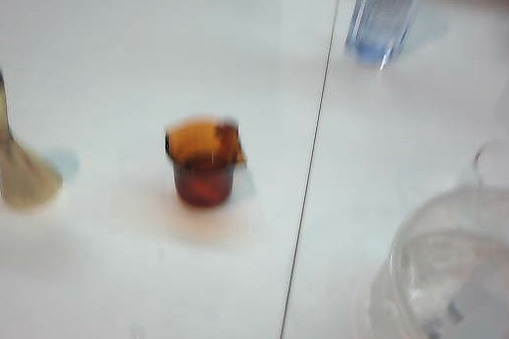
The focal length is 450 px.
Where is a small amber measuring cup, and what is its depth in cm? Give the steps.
Pixel: (205, 152)
Edges: (197, 118), (216, 204)
Span in the image = sqrt((216 - 197)^2 + (204 - 118)^2) = 88 px
Physical span: about 7.4 cm
Distance = focal length * physical span / span in the image = 450 * 7.4 / 88 = 37.8 cm
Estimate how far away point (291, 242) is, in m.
0.37
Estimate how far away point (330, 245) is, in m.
0.37
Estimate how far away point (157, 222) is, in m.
0.38
